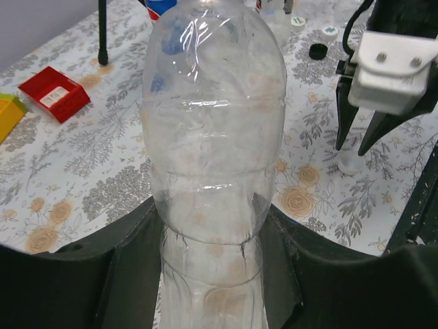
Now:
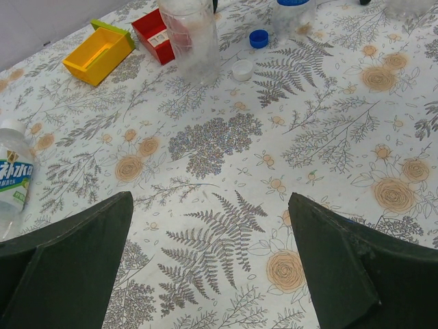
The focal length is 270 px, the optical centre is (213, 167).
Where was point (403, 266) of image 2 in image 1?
on the gripper
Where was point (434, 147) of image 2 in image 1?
[318, 152]
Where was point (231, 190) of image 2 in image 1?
hidden
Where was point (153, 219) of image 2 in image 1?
hidden
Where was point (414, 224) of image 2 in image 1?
[318, 222]
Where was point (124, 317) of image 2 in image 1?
out of view
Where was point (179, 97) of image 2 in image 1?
[85, 153]
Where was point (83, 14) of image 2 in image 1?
out of view
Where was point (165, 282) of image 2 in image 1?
out of view
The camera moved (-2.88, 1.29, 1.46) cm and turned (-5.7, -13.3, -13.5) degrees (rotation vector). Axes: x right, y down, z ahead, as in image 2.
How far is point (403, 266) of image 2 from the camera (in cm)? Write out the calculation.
Same point in image 1: it moves with the camera, so can't triangulate
Estimated depth ≈ 6.0 cm
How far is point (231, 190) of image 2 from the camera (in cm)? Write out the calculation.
Same point in image 1: hidden, so can't triangulate
Estimated depth ≈ 32.9 cm
